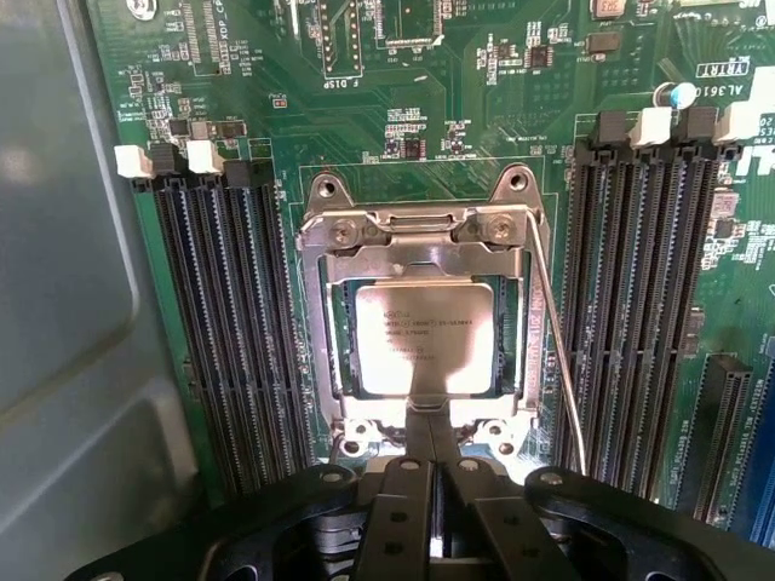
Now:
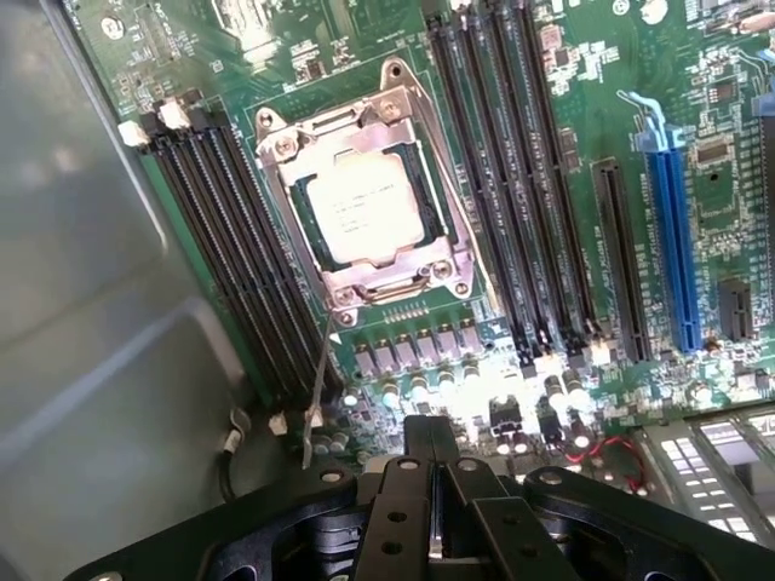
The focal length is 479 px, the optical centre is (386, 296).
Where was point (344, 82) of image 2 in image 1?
[446, 175]
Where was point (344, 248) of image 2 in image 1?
[381, 377]
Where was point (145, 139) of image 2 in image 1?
[150, 174]
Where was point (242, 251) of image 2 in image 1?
[242, 339]
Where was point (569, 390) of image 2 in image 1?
out of view
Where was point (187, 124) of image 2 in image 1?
[218, 171]
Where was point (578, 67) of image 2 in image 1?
[737, 244]
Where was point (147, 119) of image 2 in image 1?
[161, 151]
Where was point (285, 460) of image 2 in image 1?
out of view
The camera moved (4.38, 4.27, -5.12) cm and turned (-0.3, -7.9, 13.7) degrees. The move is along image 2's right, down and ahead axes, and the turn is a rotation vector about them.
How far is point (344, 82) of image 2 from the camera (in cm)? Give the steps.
Same point in image 1: (446, 175)
Lens distortion: small
Without the rotation = (446, 175) rotated by (0.3, 7.9, -13.7) degrees = (482, 151)
Shift in x = 482 - 344 = 138 px
Pixels from centre = 482 - 386 = 96 px
Depth = (focal length * move right - pixels from centre * move ahead) / shift = (479 * 4.38 - 96 * (-5.12)) / 138 = (2098.02 - (-491.52)) / 138 = 2589.54 / 138 = 18.8 cm
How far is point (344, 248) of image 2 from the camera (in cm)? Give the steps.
Same point in image 1: (381, 377)
Lens distortion: small
Without the rotation = (381, 377) rotated by (0.3, 7.9, -13.7) degrees = (466, 366)
Shift in x = 466 - 344 = 122 px
Pixels from centre = 466 - 386 = 80 px
Depth = (focal length * move right - pixels from centre * move ahead) / shift = (479 * 4.38 - 80 * (-5.12)) / 122 = (2098.02 - (-409.6)) / 122 = 2507.62 / 122 = 20.6 cm
